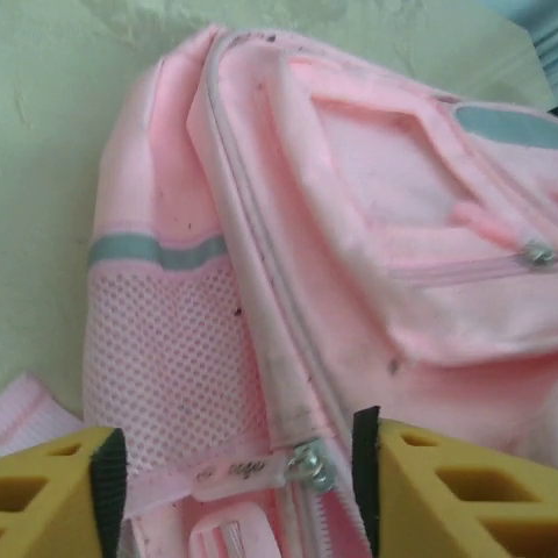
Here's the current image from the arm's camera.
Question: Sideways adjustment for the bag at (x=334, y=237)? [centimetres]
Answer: 3.8 centimeters to the right

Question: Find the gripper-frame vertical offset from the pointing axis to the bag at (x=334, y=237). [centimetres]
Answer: 0.7 centimeters up

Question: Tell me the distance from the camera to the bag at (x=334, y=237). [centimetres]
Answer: 17.8 centimeters

